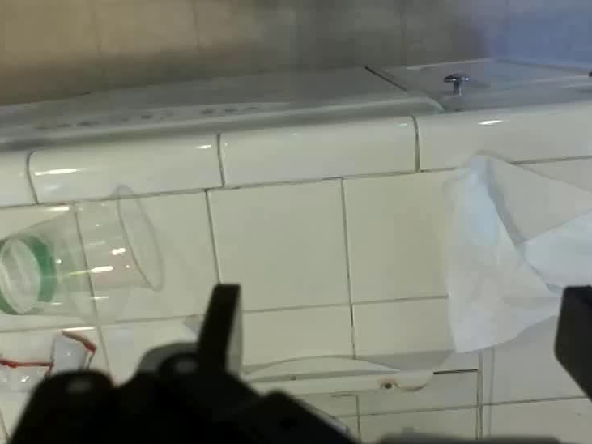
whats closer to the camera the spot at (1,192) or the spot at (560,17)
spot at (1,192)

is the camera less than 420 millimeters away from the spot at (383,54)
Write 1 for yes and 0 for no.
0

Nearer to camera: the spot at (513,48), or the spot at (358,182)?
spot at (358,182)

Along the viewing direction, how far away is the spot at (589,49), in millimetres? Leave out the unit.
1004

